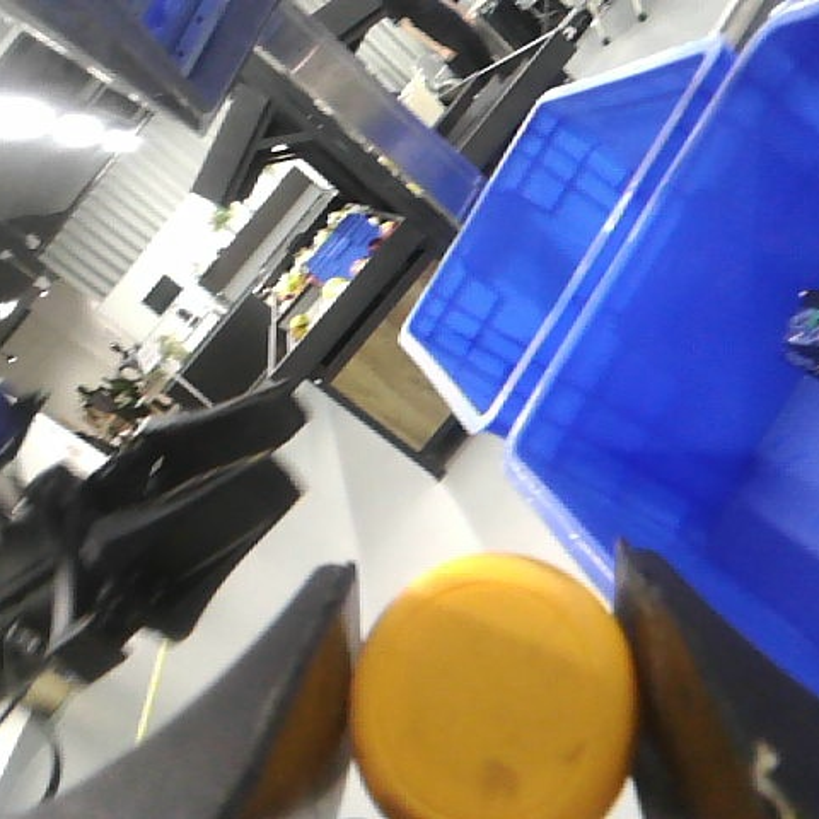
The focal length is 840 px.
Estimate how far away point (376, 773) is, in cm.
9.1
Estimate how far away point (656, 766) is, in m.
0.095
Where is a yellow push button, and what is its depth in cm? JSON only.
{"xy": [493, 700], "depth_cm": 9.4}
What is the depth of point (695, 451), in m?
0.569
